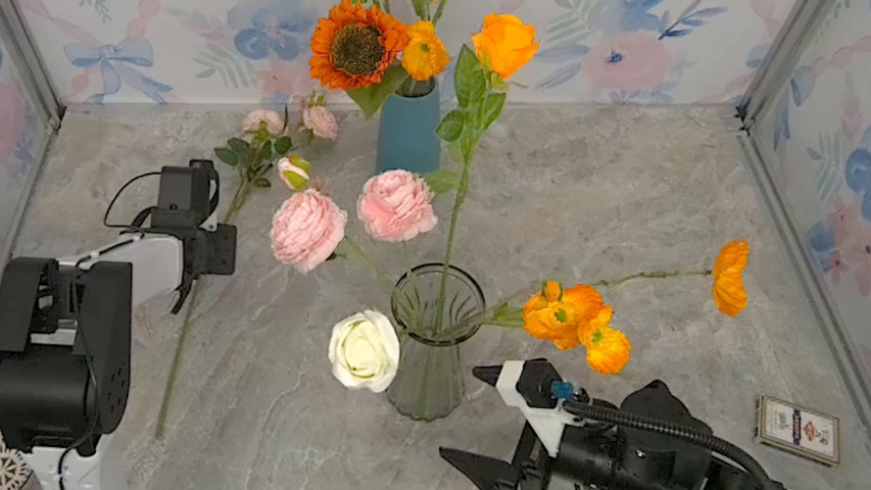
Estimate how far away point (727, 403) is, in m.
0.919
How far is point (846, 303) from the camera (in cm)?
105.5
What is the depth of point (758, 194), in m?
1.143
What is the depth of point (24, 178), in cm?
119.5
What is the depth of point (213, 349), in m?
0.958
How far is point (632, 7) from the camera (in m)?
1.113
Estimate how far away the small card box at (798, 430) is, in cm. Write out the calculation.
Real size ≈ 10.0 cm
Endpoints: (756, 419), (841, 442)
Size in the image = √((841 − 756)² + (442 − 419)²) = 88 px
Focal length ≈ 730 px
Depth = focal length × real size ÷ size in the image = 730 × 10.0 ÷ 88 = 83.0 cm
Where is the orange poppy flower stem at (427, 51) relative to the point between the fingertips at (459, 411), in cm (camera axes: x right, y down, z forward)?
-3.2, -36.3, -0.3
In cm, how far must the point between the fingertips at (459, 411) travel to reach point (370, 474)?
18.9
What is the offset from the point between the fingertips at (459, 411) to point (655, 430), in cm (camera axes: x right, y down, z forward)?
14.0, -3.0, -14.7
